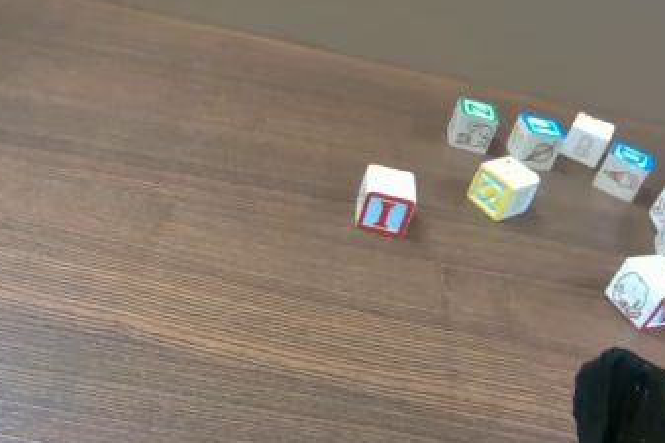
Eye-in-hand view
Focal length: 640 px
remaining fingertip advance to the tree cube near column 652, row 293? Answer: 21.4 cm
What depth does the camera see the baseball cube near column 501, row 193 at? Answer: 42.4 cm
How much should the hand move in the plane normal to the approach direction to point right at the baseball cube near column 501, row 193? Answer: right 14.2 cm; down 13.5 cm
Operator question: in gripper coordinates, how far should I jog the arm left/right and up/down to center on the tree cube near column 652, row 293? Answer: right 20.4 cm; down 15.1 cm
